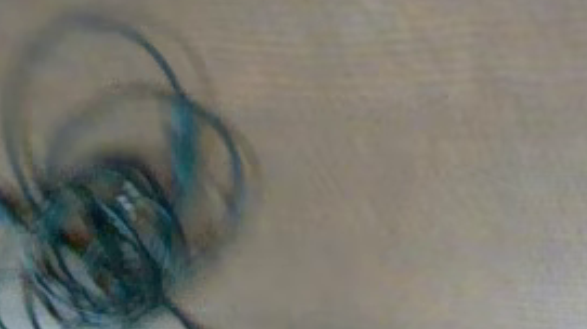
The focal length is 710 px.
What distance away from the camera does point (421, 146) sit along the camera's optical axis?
37.1 cm

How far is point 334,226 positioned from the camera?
0.381m

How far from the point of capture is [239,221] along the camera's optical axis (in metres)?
0.393

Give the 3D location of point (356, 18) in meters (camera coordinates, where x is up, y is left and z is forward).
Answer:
(0.077, -0.032, 0.381)

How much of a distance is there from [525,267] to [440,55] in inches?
4.53

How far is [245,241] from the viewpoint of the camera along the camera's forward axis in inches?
15.43

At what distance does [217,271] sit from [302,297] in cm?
5.1

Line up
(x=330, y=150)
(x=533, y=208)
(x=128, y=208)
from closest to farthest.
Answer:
(x=533, y=208), (x=330, y=150), (x=128, y=208)

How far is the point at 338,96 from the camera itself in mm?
382

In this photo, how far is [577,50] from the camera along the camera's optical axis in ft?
1.166

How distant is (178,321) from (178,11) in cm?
17.9

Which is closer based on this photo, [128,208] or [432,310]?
[432,310]

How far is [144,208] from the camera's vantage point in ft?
1.332

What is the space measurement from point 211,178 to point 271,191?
3.6 centimetres

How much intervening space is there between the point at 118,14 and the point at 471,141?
8.43 inches

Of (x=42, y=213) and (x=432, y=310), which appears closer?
(x=432, y=310)

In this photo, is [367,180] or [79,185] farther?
[79,185]

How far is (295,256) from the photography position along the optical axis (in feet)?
1.263

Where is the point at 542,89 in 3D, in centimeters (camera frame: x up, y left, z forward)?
(3.6, -12.1, 35.9)

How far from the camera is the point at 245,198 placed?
1.288ft

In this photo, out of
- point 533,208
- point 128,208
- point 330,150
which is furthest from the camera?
point 128,208

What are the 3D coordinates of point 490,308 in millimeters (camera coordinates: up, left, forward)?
(-73, -99, 360)

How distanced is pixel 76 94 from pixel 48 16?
0.052 m
